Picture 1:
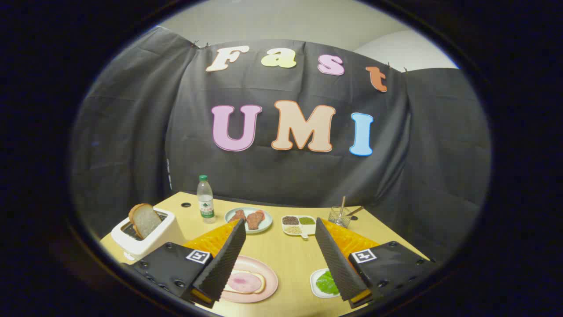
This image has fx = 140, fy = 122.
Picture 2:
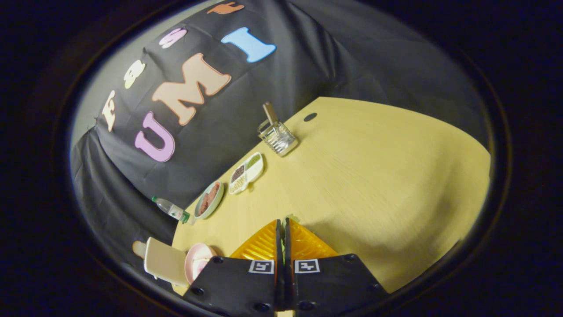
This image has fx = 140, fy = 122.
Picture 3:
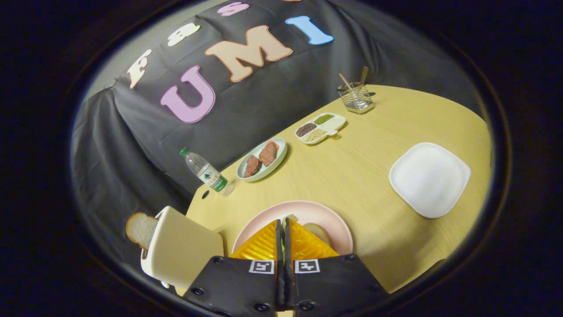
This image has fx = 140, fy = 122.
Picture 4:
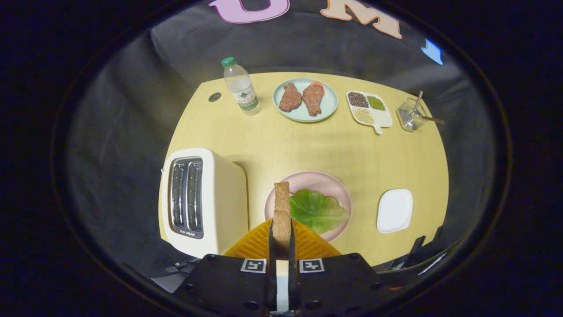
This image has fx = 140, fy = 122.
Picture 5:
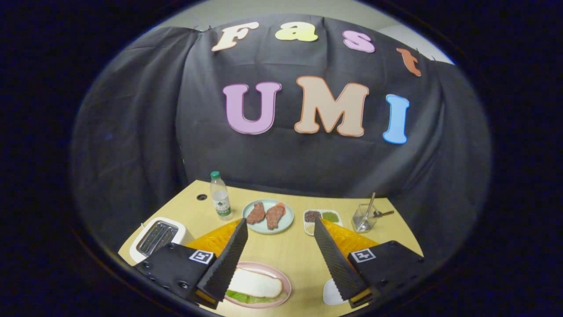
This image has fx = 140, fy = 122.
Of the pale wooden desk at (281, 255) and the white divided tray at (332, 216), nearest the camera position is the pale wooden desk.
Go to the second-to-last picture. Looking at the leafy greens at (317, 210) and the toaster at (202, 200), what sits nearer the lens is the toaster.
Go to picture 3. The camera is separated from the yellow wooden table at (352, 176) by 10.0in.
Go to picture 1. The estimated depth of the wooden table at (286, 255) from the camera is 14.7in.
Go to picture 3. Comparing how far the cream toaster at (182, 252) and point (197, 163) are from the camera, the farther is point (197, 163).
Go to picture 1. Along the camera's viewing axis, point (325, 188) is 34.5in out.
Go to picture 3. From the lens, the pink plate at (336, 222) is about 6.9in away.
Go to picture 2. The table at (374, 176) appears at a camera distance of 7.4in.
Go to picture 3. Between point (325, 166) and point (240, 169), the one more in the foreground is point (325, 166).
